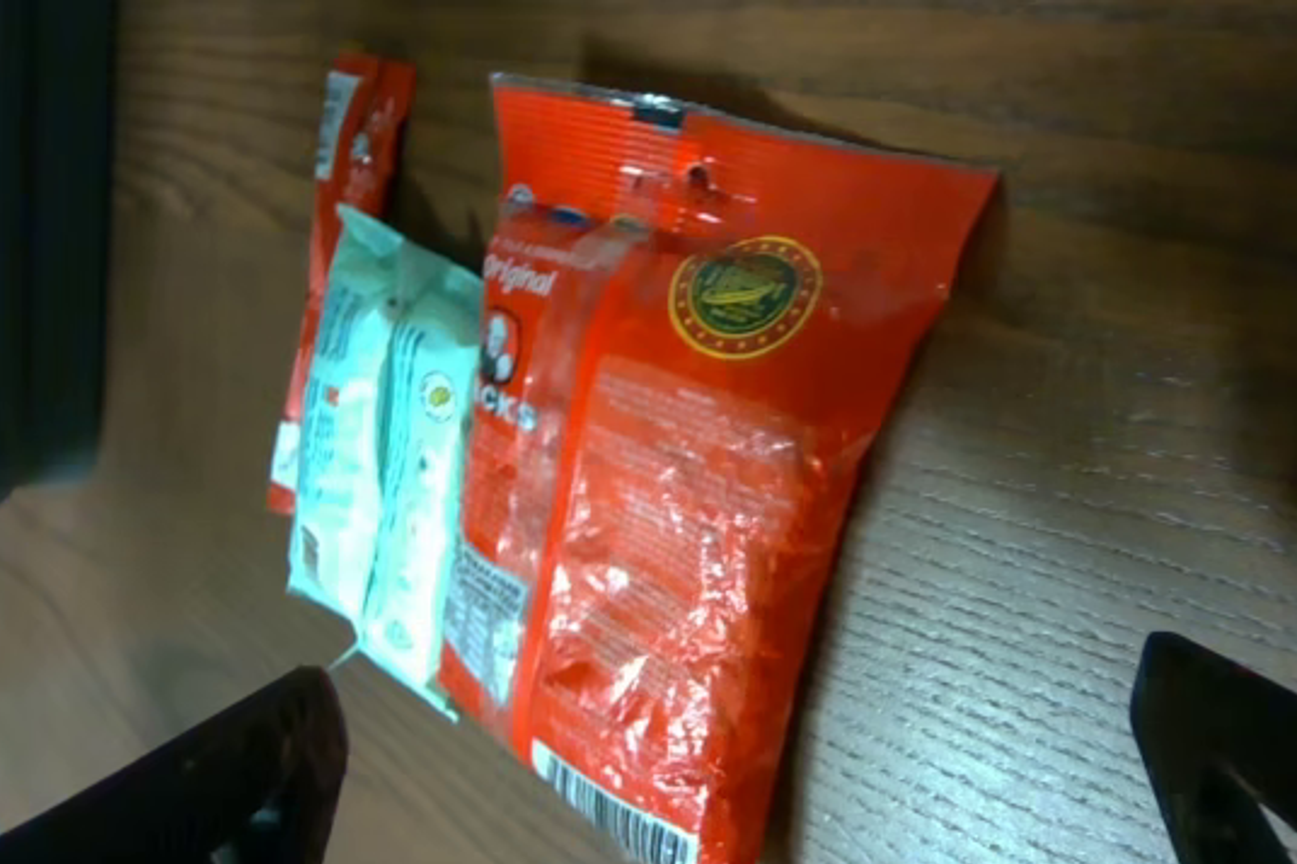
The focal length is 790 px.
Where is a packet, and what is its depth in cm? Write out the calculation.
Pixel: (722, 257)
Endpoints: (589, 819), (747, 121)
Apparent span = sqrt((747 - 589)**2 + (819 - 121)**2) = 716 px
Real span ~ 14.8 cm
Depth = focal length * real span / apparent span = 790 * 14.8 / 716 = 16.3 cm
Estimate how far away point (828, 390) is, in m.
0.14
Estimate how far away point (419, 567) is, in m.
0.21
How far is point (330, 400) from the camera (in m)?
0.22
